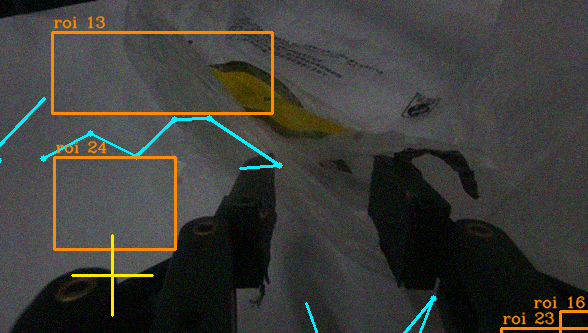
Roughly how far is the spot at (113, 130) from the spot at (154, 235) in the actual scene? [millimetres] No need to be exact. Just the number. 80
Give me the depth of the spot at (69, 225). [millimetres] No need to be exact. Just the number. 134
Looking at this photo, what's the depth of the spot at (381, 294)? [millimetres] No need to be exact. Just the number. 111
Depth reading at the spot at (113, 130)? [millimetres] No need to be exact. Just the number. 173
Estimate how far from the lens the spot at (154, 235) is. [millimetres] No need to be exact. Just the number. 130
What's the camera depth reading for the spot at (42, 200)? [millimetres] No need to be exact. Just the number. 143
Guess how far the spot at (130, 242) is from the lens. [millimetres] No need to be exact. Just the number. 128
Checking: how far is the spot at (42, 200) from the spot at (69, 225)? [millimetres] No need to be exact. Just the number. 24
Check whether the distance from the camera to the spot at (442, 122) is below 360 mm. yes
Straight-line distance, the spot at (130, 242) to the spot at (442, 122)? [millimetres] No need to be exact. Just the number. 167
